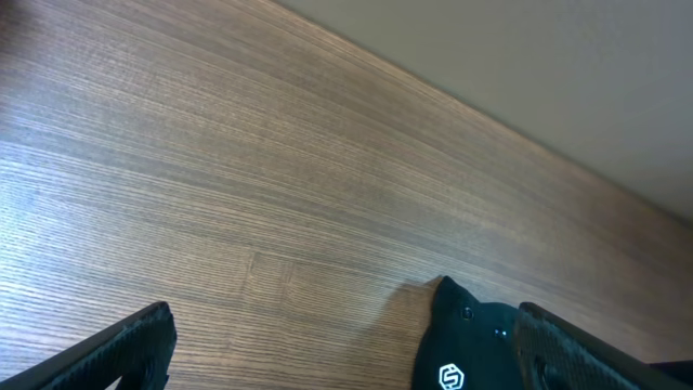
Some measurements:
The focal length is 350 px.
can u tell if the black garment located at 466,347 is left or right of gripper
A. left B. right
B
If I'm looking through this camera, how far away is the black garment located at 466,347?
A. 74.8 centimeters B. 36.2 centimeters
B
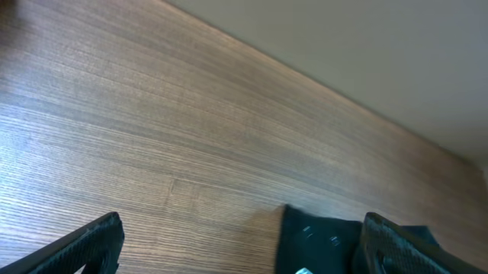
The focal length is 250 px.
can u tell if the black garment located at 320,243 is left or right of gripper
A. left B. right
B
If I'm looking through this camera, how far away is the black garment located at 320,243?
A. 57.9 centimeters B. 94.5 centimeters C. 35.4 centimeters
C
